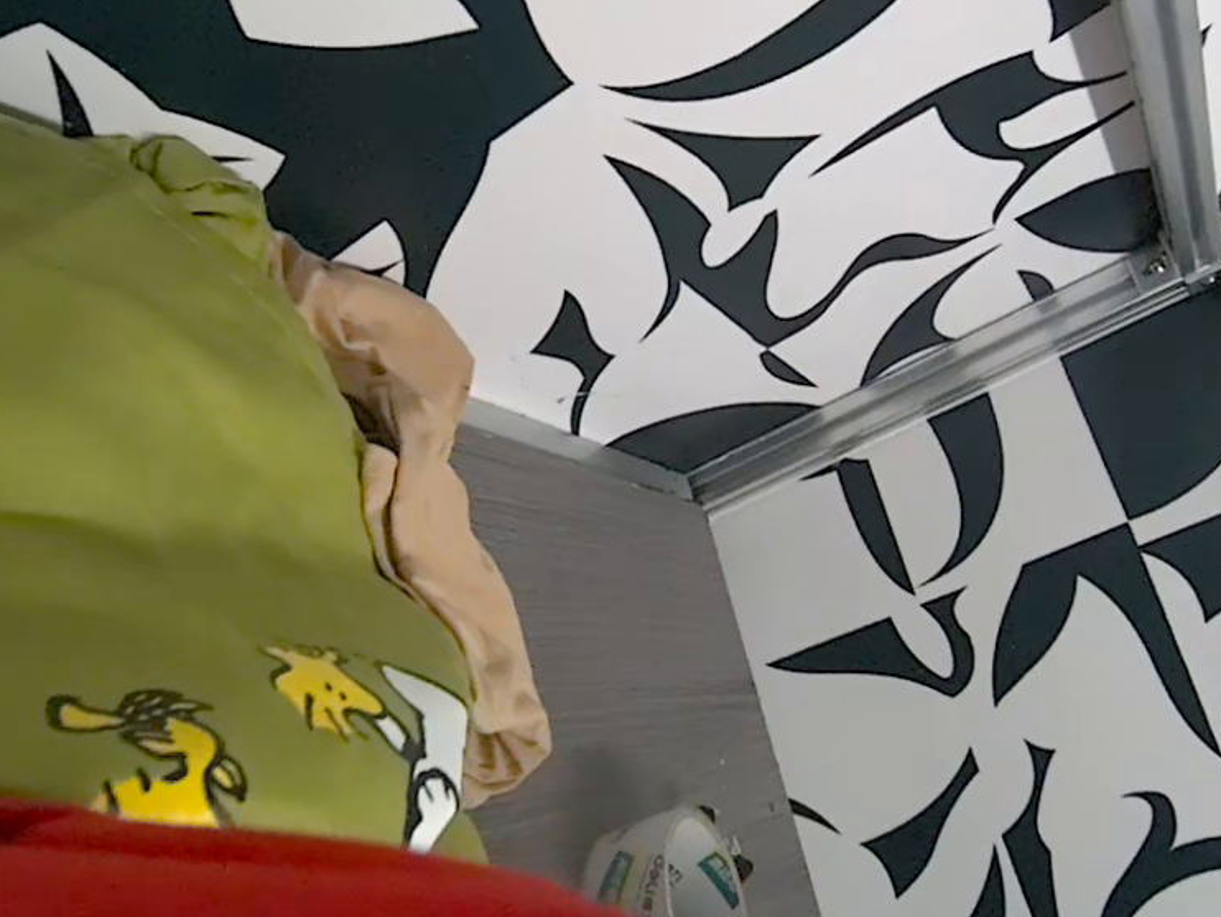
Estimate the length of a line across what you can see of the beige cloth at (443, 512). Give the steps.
Actual span ≈ 22.4 cm
Edge pixels: (359, 272), (534, 767)
Apparent span = √((534 − 359)² + (767 − 272)²) = 525 px
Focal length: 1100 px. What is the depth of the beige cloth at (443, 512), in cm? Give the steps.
Depth = focal length × actual span ÷ apparent span = 1100 × 22.4 ÷ 525 = 46.9 cm
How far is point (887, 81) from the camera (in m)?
0.545
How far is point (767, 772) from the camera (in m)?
0.797
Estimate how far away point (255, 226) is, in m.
0.425
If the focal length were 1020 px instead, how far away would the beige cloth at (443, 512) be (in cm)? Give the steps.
Depth = focal length × actual span ÷ apparent span = 1020 × 22.4 ÷ 525 = 43.5 cm
